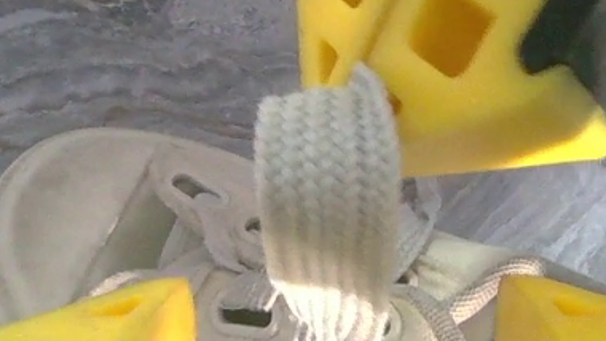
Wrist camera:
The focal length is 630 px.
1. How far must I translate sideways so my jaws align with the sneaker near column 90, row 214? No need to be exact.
Probably 8 centimetres to the left.
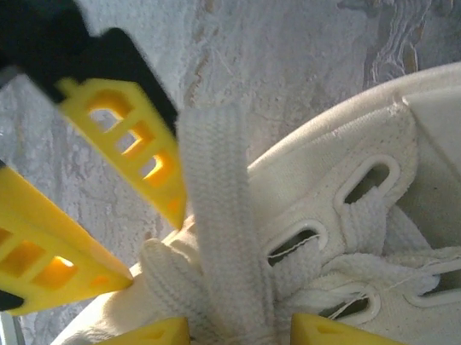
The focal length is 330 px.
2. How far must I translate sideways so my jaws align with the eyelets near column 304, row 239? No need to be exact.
Probably 2 centimetres to the right.
